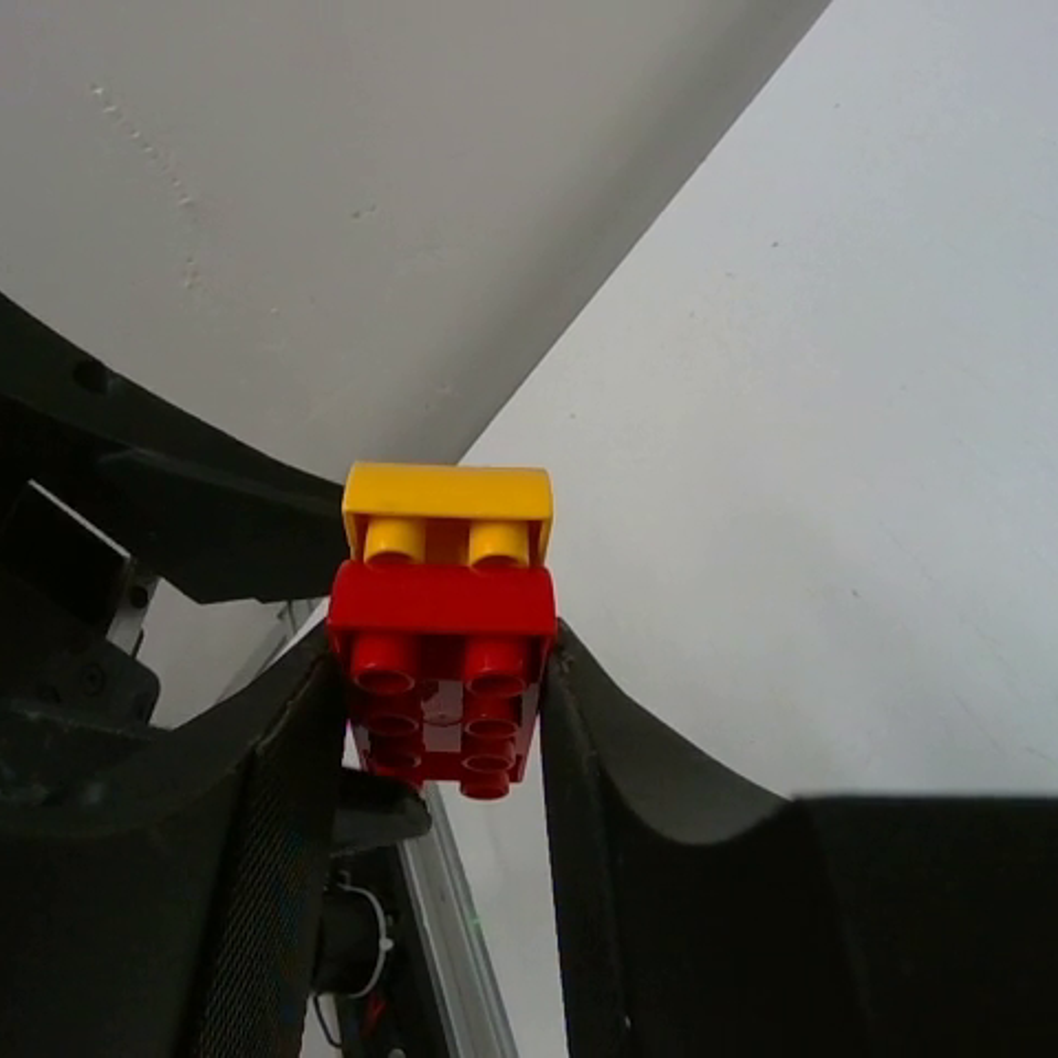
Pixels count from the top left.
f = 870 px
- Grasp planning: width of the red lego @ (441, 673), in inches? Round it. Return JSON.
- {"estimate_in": 1}
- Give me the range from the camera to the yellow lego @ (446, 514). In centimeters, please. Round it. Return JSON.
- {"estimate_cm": 13}
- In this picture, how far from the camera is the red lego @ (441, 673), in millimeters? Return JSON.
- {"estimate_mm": 127}
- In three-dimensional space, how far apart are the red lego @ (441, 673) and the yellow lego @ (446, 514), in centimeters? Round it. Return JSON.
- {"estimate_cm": 2}
